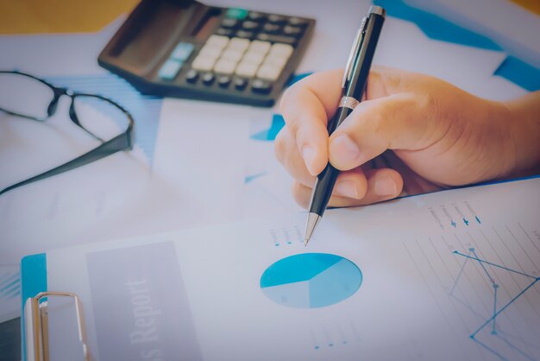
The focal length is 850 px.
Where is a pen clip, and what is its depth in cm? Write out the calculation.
Position in the image: (354, 53)
Opposite edges: (342, 88), (365, 17)
Size in pixels = √((365 - 342)² + (88 - 17)²) = 75 px
True size ≈ 4.0 cm
Distance = focal length · true size / size in pixels = 850 · 4.0 / 75 = 45.3 cm
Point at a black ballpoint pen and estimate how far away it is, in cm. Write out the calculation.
Position in the image: (347, 106)
Opposite edges: (305, 244), (376, 6)
Size in pixels = √((376 - 305)² + (244 - 6)²) = 248 px
True size ≈ 13.1 cm
Distance = focal length · true size / size in pixels = 850 · 13.1 / 248 = 44.9 cm
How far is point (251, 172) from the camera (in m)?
0.474
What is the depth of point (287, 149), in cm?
45.8
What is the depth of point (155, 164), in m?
0.479
